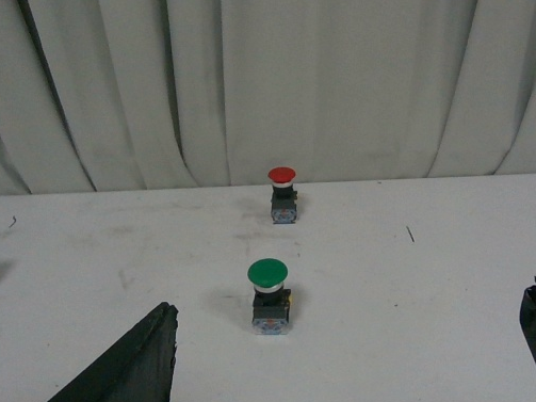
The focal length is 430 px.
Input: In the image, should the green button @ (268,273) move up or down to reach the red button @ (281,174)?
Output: up
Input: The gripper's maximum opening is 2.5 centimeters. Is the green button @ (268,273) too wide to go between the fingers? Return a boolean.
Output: true
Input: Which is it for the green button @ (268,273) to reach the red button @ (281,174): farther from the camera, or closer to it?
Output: farther
